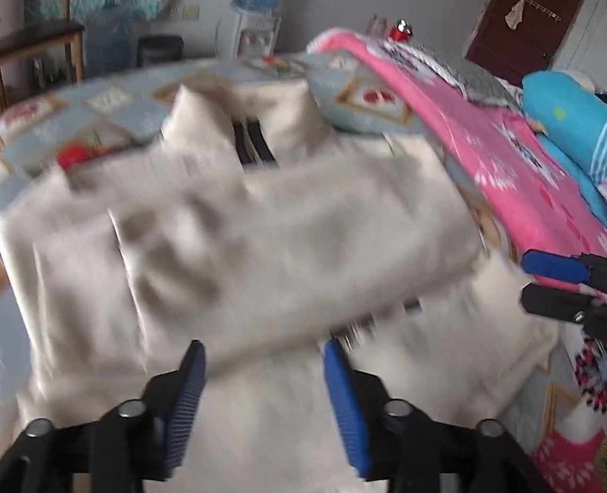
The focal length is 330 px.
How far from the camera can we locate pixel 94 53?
1208 mm

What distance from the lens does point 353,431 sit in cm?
7.3

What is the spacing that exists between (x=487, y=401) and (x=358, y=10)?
2.447 m

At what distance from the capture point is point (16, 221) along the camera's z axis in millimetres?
196

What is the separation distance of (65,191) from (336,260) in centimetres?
24.5

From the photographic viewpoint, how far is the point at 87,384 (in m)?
0.151

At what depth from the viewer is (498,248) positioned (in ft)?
1.209

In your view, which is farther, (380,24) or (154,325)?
(380,24)

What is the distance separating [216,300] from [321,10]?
226.1cm

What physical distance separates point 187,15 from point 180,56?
401mm

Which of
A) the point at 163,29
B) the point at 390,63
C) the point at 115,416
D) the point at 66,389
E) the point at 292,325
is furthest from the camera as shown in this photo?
the point at 163,29

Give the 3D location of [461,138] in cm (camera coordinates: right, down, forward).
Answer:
(29.8, -20.2, 53.5)

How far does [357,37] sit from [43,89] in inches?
62.12

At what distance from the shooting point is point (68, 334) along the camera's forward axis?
159 mm

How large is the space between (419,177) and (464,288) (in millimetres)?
156

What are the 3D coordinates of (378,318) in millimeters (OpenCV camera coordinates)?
(61, 57, 253)

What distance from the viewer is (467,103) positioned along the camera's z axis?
2.400ft

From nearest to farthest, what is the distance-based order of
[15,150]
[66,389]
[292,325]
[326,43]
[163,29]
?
[66,389] < [292,325] < [15,150] < [326,43] < [163,29]

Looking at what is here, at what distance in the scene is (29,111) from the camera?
32.6 centimetres

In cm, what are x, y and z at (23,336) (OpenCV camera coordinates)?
(-20.0, 6.2, 16.3)

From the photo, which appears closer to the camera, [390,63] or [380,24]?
[390,63]

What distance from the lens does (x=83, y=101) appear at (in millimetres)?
364

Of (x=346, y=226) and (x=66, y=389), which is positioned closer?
(x=66, y=389)
